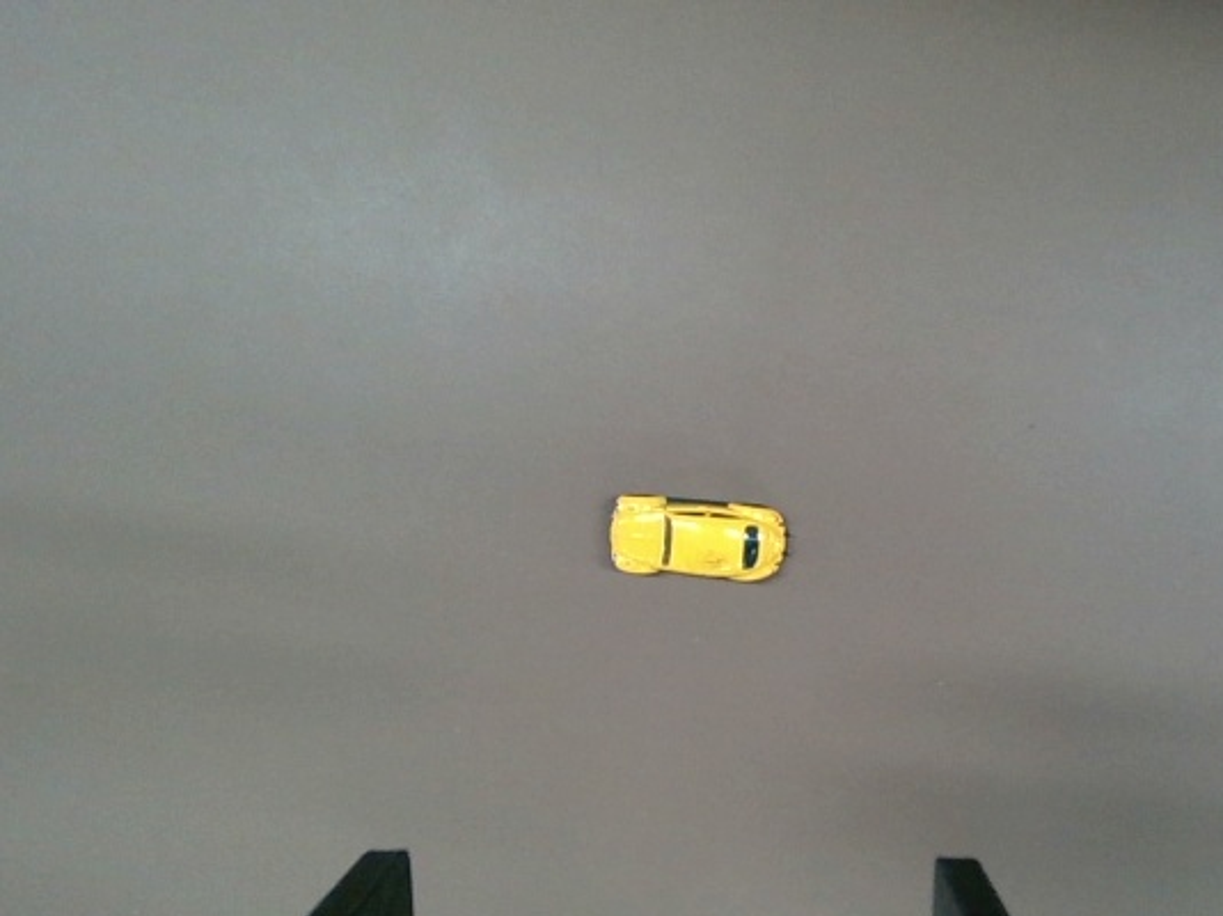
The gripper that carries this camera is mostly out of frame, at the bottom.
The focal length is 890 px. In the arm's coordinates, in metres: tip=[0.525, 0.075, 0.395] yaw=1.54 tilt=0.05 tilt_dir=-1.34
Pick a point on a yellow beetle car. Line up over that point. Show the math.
Yellow beetle car: pixel (720, 539)
Going straight down, the gripper lands at: (742, 573)
Offset right in the image ~ -0.012 m
Offset up in the image ~ 0.022 m
Image right, in the arm's axes = (cos(yaw), sin(yaw)) = (cos(1.54), sin(1.54)) = (0.031, 1.000)
Image up, in the arm's axes = (-sin(yaw), cos(yaw)) = (-1.000, 0.031)
Move = offset right * image right + offset up * image up = -0.012 * (0.031, 1.000) + 0.022 * (-1.000, 0.031) = (-0.022, -0.011) m
Goal = tip + move = (0.525, 0.075) + (-0.022, -0.011) = (0.503, 0.064) m
Length of the move = sqrt((-0.022)**2 + (-0.011)**2) = 0.025 m
Lined up to begin with (within 0.02 m)? 0.025 >= 0.02, so no
